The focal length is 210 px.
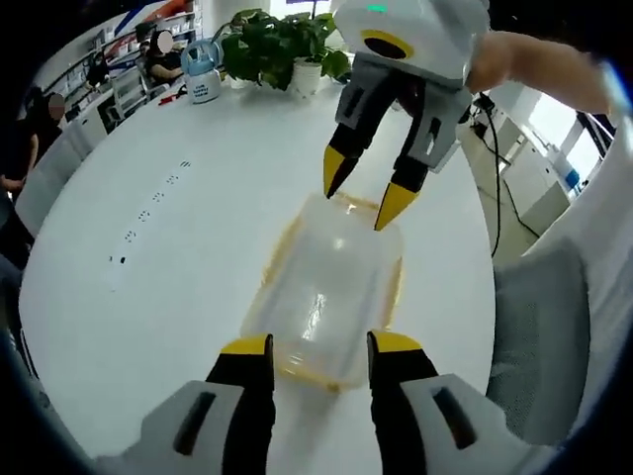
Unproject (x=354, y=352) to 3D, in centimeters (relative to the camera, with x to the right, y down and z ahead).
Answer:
(3.7, 12.6, 20.4)

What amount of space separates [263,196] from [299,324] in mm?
185

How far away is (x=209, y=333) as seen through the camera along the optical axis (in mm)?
192

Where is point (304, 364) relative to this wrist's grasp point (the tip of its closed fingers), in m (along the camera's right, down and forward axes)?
(-0.015, 0.083, 0.067)

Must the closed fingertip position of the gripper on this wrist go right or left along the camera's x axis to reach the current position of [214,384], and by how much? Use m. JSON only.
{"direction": "left", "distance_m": 0.036}

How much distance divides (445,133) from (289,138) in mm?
334

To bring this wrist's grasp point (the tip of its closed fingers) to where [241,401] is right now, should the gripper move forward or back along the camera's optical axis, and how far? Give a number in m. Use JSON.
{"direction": "back", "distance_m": 0.075}

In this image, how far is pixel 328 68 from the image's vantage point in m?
0.424

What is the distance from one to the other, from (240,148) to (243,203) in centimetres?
13.9

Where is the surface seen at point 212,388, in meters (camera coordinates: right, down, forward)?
(-0.038, 0.052, 0.051)

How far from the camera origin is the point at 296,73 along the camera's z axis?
1.313 ft

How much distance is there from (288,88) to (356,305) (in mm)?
534

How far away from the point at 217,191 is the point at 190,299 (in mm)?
167

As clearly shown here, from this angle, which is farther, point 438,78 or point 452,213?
point 452,213

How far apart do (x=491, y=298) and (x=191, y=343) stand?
0.436m

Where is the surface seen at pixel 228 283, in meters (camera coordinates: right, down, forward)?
(-0.108, 0.054, 0.226)

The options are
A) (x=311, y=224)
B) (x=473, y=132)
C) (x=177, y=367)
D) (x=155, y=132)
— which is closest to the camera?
(x=177, y=367)

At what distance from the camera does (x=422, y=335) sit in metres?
0.218

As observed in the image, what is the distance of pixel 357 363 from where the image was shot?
7.76 inches

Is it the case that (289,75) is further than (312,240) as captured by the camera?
Yes

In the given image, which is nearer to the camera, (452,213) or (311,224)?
(311,224)

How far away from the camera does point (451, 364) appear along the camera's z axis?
0.198 metres

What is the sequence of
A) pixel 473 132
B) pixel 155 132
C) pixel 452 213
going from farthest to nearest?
1. pixel 473 132
2. pixel 155 132
3. pixel 452 213

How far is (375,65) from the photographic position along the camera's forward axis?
111 mm

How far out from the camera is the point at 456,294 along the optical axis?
251 millimetres

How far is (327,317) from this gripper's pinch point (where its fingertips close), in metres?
0.105

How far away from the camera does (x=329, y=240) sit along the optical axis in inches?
10.68
